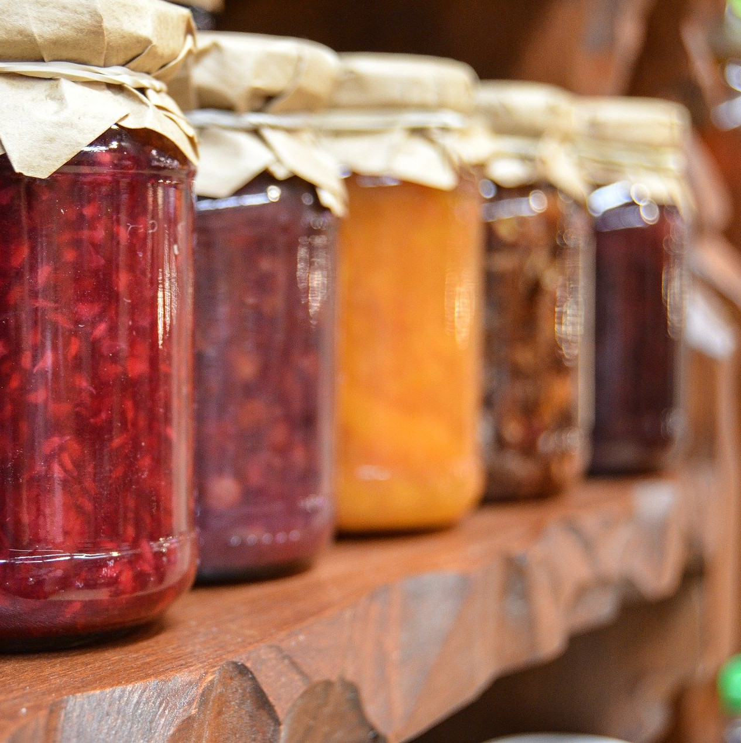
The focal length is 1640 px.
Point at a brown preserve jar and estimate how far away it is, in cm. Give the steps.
Position in the image: (533, 295)
Edges: (527, 85), (539, 495)
Span in the image = √((539 − 527)² + (495 − 85)²) = 410 px
Physical span ≈ 13.7 cm
Depth = focal length × physical span / span in the image = 1640 × 13.7 / 410 = 54.8 cm
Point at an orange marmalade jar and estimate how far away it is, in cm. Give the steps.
Position in the image: (405, 295)
Edges: (401, 58), (409, 526)
Span in the image = √((409 − 401)² + (526 − 58)²) = 468 px
Physical span ≈ 13.8 cm
Depth = focal length × physical span / span in the image = 1640 × 13.8 / 468 = 48.4 cm
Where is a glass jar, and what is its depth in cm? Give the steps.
Position in the image: (263, 307)
Edges: (263, 36), (263, 574)
Span in the image = 574 − 36 = 538 px
Physical span ≈ 13.9 cm
Depth = focal length × physical span / span in the image = 1640 × 13.9 / 538 = 42.4 cm
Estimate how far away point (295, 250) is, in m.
0.429
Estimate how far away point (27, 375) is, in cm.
35.8
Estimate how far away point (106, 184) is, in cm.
36.2
